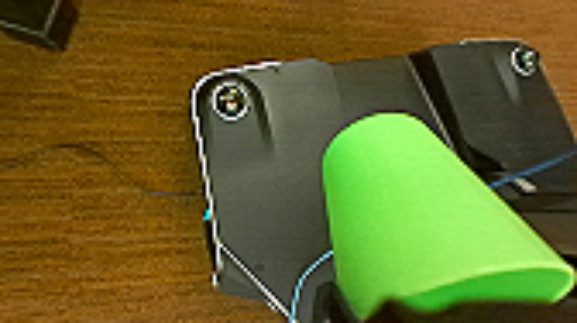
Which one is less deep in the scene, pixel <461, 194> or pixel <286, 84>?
pixel <461, 194>

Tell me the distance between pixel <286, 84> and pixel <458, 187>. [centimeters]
about 39.4cm

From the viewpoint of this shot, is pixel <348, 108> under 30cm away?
nope

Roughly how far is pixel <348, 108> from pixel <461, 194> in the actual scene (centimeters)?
about 44.6cm

